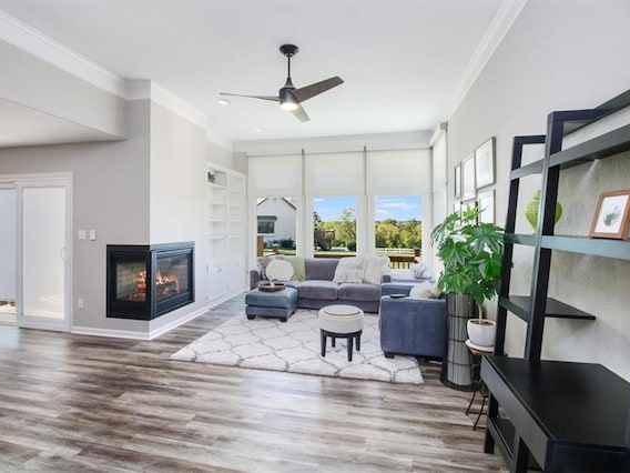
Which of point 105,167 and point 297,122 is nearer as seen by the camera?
point 105,167

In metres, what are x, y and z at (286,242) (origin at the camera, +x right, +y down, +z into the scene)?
(-0.64, 0.13, 7.31)

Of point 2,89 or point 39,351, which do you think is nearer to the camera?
point 2,89

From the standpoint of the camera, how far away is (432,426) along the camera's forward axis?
7.85ft

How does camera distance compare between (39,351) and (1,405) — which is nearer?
(1,405)

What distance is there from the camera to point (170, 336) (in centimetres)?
424

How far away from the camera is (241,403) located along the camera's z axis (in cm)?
266

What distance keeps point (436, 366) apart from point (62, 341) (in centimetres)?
446

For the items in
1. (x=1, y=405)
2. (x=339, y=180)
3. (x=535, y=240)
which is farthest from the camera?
(x=339, y=180)

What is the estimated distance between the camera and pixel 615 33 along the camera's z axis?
1.55 meters

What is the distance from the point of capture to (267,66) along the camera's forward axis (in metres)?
3.64

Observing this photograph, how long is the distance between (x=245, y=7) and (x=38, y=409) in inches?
142

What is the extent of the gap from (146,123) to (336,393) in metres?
3.86

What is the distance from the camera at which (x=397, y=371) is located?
10.7 ft

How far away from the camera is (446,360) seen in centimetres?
308

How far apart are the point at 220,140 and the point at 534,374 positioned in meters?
6.34

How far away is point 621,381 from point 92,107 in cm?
489

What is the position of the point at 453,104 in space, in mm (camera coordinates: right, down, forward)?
(1906, -1822, 4661)

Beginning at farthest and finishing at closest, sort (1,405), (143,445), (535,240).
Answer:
(1,405) → (143,445) → (535,240)

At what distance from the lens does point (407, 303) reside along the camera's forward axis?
11.3 feet

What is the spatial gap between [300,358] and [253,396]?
85 centimetres

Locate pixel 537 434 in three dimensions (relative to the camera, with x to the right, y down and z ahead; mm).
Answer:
(702, 626, 1076)

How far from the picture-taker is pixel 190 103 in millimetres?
4787
